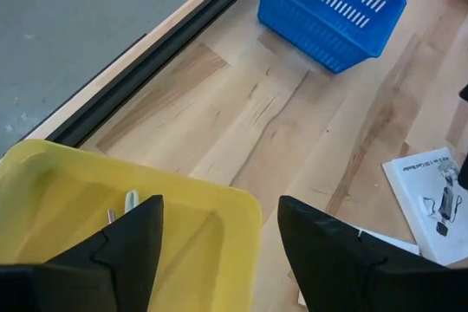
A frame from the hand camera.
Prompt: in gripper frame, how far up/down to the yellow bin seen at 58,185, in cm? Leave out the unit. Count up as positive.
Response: -5.2

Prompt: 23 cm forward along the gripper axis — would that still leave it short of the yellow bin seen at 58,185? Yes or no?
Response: no

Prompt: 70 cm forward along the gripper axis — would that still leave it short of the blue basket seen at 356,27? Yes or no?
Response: no

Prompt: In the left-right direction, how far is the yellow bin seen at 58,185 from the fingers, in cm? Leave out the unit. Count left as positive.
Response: 13.4

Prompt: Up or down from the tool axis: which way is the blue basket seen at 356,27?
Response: up

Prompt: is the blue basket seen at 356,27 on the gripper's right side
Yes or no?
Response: yes

